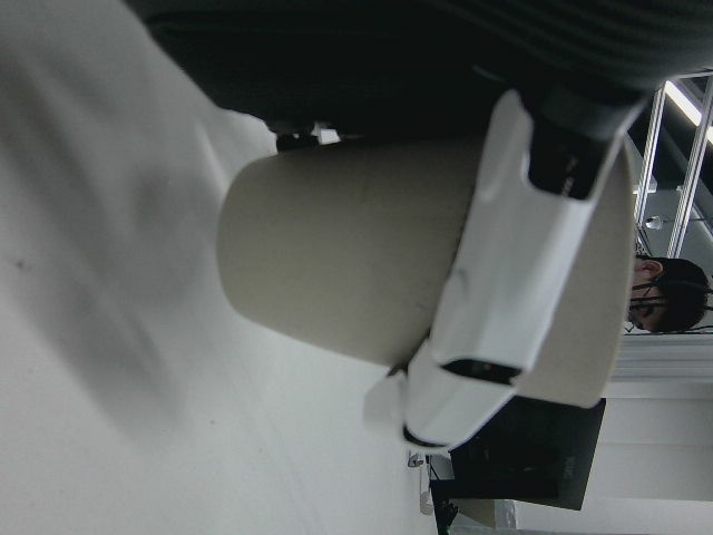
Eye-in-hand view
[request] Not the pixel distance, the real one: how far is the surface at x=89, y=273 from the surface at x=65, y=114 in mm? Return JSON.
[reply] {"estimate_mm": 42}
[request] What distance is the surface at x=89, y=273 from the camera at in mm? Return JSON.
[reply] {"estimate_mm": 140}
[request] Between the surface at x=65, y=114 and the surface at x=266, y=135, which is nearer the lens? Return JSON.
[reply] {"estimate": "surface at x=65, y=114"}
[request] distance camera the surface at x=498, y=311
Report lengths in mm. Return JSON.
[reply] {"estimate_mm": 82}
